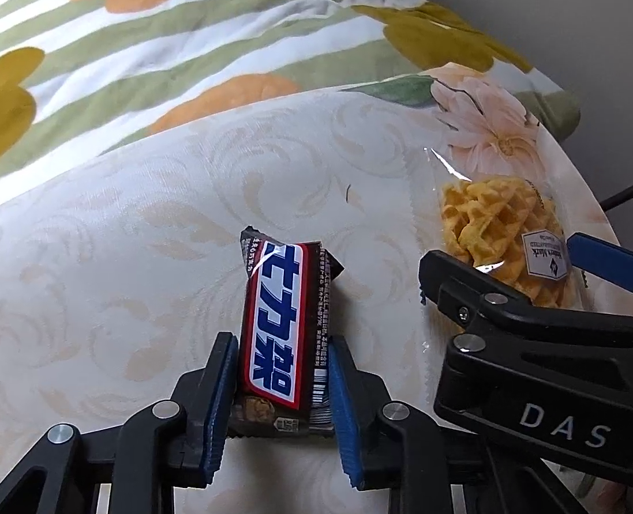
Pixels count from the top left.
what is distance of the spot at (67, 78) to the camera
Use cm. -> 34.8 cm or so.
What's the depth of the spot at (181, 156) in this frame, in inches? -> The spot at (181, 156) sits about 5.9 in away.
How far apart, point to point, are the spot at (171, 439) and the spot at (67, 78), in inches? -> Around 19.7 in, point to point.
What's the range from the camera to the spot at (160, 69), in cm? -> 38.2 cm from the camera.
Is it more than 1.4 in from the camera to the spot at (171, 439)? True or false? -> true
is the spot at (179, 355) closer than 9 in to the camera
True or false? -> true
